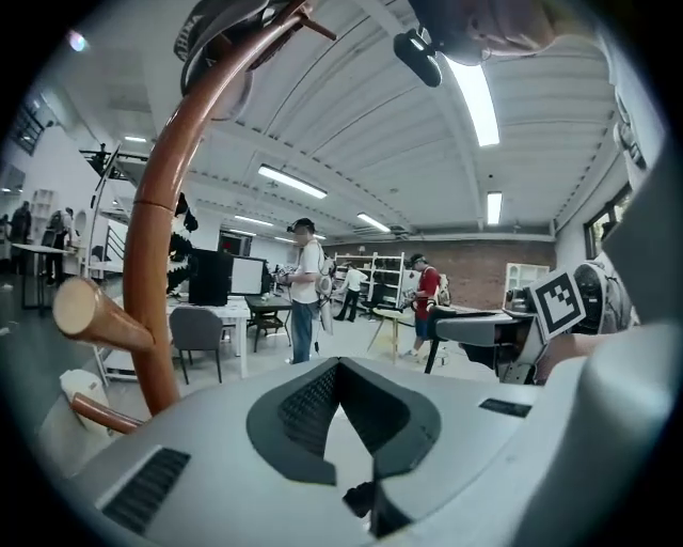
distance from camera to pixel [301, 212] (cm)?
approximately 423.2 centimetres
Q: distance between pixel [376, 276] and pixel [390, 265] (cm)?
approximately 58.3 centimetres
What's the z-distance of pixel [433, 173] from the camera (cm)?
approximately 206.7 centimetres
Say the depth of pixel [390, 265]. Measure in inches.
approximately 189.4 inches
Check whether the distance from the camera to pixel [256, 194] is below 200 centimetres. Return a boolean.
false
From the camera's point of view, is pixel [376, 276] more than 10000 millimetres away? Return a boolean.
false
